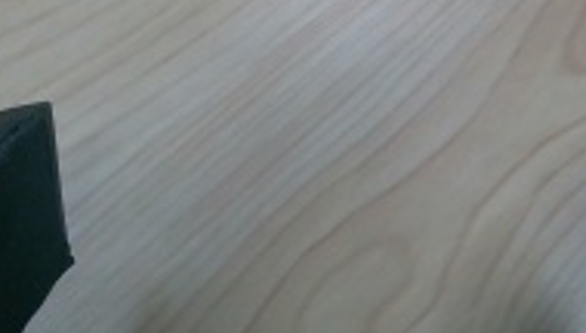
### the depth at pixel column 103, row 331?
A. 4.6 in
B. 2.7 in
A

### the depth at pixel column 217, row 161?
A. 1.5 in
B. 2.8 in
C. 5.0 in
C

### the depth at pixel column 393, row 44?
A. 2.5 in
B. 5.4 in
B

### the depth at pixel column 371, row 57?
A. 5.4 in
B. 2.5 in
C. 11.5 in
A

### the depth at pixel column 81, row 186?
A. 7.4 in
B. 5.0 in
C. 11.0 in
B

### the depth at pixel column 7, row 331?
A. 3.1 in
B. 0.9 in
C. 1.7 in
A

